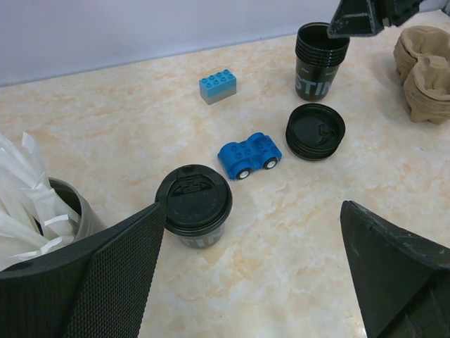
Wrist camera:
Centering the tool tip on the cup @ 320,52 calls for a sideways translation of 11.1 cm to the right.
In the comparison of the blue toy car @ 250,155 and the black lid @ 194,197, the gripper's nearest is the black lid.
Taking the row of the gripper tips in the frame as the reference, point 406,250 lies below it.
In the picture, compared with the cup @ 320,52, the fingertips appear lower.
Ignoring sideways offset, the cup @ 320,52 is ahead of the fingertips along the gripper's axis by 38.2 cm.
